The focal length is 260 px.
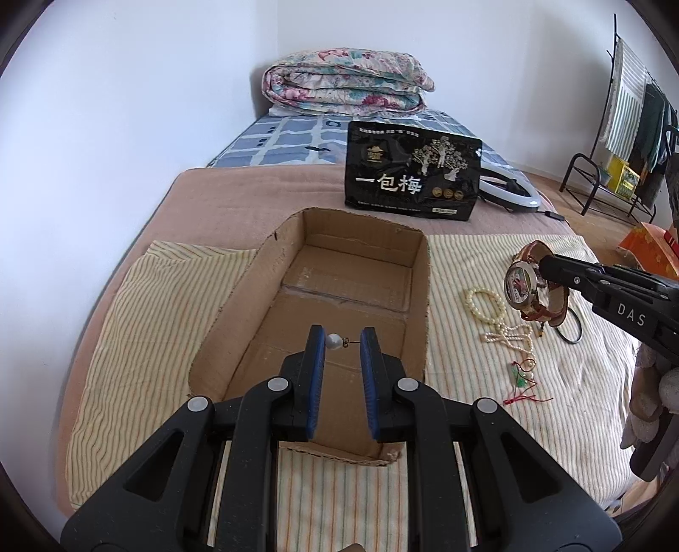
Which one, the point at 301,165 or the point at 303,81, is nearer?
the point at 301,165

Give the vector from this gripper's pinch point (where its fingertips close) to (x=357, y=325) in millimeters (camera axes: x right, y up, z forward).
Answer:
(19, -27, 147)

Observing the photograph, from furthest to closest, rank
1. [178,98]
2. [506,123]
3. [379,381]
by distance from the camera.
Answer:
[506,123] > [178,98] > [379,381]

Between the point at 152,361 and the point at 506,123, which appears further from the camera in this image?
the point at 506,123

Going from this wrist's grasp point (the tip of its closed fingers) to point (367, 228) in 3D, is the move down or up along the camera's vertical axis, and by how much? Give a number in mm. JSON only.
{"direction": "up", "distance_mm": 84}

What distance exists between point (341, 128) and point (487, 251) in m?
0.716

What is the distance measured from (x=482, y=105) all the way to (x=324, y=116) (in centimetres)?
113.9

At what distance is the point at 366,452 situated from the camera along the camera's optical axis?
185 millimetres

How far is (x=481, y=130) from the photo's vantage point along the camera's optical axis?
4.686ft

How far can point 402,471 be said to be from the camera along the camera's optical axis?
17.4cm

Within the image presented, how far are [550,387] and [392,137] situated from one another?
42.8cm

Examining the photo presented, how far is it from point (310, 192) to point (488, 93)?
1.613 metres

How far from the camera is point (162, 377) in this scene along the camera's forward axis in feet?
0.708

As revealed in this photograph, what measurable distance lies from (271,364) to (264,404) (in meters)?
0.189

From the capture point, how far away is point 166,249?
34.8 cm

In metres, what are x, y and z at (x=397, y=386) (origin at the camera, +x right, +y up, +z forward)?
(0.018, -0.037, 0.074)

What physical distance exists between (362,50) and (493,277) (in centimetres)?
106.0

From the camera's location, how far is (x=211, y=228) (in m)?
0.396

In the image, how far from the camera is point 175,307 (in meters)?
0.275

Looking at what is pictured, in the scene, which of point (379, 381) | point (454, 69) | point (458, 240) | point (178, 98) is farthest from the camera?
point (454, 69)

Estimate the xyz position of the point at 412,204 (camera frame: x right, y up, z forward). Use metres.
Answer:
(0.123, 0.107, 0.427)

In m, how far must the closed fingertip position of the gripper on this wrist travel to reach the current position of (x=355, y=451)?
0.136

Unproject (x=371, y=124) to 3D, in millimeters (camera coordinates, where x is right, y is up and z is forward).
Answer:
(50, 230, 375)

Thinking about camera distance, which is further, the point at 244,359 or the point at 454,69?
the point at 454,69

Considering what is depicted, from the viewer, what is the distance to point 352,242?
0.345 m

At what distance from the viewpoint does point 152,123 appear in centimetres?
37.3

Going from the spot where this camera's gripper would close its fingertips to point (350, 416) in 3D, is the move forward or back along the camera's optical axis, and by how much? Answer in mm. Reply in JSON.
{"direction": "forward", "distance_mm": 77}
